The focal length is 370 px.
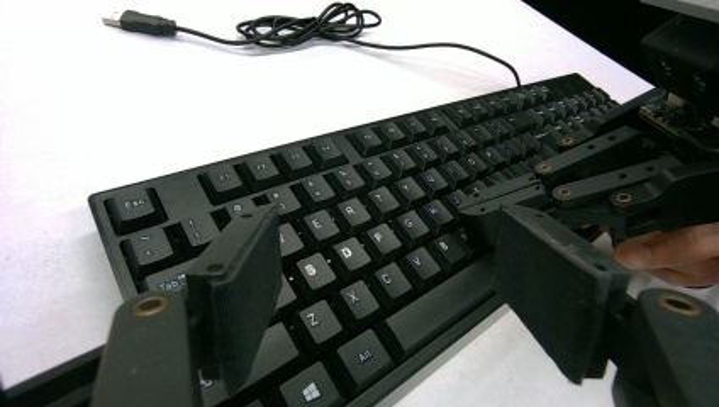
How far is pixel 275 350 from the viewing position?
0.432 feet

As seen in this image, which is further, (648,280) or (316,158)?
(648,280)

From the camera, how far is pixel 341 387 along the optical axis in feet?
0.44

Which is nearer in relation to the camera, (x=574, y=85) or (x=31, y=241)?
(x=31, y=241)

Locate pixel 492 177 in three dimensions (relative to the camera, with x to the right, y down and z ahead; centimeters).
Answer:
(8.2, -1.6, 22.6)

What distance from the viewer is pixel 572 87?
0.35 meters

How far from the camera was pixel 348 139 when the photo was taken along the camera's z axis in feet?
0.70

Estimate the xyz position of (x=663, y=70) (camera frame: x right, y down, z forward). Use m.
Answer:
(0.144, -0.063, 0.173)

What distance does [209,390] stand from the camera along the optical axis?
0.10 meters

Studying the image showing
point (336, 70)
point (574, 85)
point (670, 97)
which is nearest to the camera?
point (670, 97)

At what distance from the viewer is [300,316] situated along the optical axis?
14.1cm

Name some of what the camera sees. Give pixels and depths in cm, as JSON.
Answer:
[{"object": "USB plug", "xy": [136, 21], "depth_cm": 25.3}]

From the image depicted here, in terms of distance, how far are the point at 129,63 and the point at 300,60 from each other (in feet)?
0.39

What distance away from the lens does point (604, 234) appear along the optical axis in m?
0.25

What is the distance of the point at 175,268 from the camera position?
0.14 metres

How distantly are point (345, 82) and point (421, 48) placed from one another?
0.09 meters

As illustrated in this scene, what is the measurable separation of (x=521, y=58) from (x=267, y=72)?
0.29 metres

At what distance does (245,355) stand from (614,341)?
0.07m
